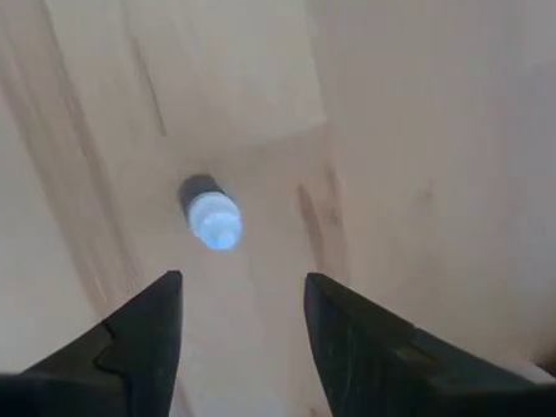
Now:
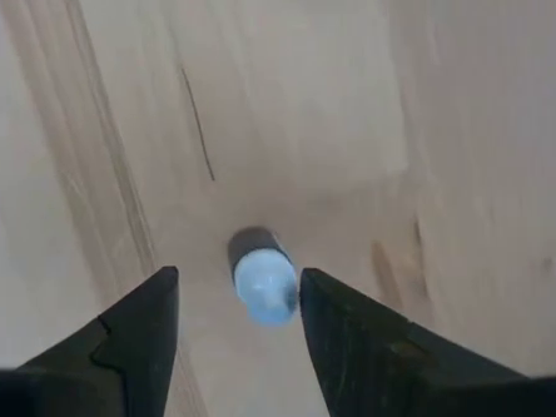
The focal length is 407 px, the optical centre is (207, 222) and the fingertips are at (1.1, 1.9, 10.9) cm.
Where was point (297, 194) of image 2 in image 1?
[235, 144]
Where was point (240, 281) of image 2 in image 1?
[193, 219]
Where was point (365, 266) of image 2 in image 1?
[292, 202]
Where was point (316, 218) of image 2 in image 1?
[251, 164]
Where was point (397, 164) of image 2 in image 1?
[316, 118]
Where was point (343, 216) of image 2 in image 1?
[273, 161]
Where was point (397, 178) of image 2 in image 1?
[315, 130]
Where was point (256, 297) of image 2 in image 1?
[208, 232]
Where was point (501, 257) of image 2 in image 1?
[394, 192]
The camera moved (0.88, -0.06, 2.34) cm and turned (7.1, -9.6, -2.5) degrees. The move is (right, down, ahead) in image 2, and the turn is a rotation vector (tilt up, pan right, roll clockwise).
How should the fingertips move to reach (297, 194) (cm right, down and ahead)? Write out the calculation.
In image 1: (235, 144)
Lens distortion: small
Corrected for the turn = (235, 144) rotated by (-7.1, 9.6, 2.5) degrees = (306, 197)
Parallax in x = 306 - 297 = 9 px, too small to triangulate
Depth by eye: about 13.7 cm
Right of the camera = (x - centre x) * depth / focal length = (297 - 207) * 13.7 / 407 = 3.0 cm
Down from the camera = (y - centre y) * depth / focal length = (194 - 222) * 13.7 / 407 = -0.9 cm
From the fingertips = (right, down, depth) - fingertips = (3.0, -0.9, 13.7) - (1.1, 1.9, 10.9) = (1.9, -2.8, 2.8) cm
Would the fingertips close on that exact spot? no
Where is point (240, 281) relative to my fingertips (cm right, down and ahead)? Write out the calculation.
In image 1: (193, 219)
Lens distortion: small
Corrected for the turn = (193, 219) rotated by (-7.1, 9.6, 2.5) degrees = (261, 271)
Parallax in x = 261 - 240 = 21 px
Pixels from centre = 261 - 207 = 54 px
Depth = (focal length * move right - pixels from centre * move ahead) / parallax = (407 * 0.88 - 54 * 2.34) / 21 = (358.16 - 126.36) / 21 = 231.8 / 21 = 11.0 cm
Right of the camera = (x - centre x) * depth / focal length = (240 - 207) * 11.0 / 407 = 0.9 cm
Down from the camera = (y - centre y) * depth / focal length = (281 - 222) * 11.0 / 407 = 1.6 cm
From the fingertips = (right, down, depth) - fingertips = (0.9, 1.6, 11.0) - (1.1, 1.9, 10.9) = (-0.2, -0.3, 0.1) cm
Would the fingertips close on that exact spot? yes
